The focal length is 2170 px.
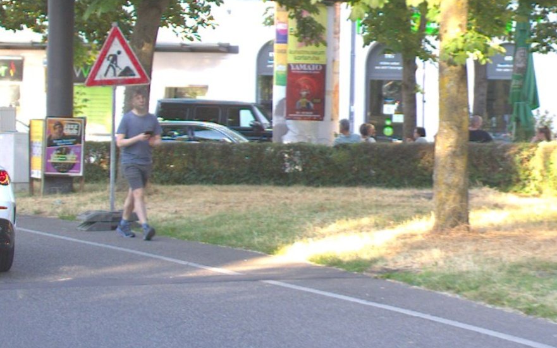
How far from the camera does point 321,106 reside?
43.7 metres

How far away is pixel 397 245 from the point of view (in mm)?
21719

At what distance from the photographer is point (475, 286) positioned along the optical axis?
57.9 ft

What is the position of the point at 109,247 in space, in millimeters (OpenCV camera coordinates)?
(-1828, 788, 23544)

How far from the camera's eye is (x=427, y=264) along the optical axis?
20.0 metres

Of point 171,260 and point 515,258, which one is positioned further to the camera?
point 171,260

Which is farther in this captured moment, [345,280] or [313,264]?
[313,264]

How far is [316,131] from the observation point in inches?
1725

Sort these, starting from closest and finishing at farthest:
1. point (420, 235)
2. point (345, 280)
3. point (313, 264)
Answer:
1. point (345, 280)
2. point (313, 264)
3. point (420, 235)

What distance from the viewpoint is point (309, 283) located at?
19.0m

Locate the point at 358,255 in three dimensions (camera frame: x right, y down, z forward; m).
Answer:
(0.77, 0.77, 20.81)

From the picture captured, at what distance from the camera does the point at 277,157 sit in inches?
1453

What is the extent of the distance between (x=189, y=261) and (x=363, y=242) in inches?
74.7

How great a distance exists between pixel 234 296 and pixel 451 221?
7.86m

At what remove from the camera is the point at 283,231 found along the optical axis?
948 inches

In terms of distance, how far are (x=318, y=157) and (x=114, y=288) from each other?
60.4ft

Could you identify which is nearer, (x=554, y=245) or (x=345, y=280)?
(x=345, y=280)

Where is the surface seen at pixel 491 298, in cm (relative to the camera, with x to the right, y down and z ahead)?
(165, 96, 1675)

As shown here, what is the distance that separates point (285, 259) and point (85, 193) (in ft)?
37.9

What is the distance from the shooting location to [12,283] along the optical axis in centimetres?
1906

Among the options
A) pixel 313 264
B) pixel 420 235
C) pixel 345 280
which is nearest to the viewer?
pixel 345 280

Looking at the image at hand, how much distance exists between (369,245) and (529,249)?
1.74m

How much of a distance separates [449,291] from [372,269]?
222cm
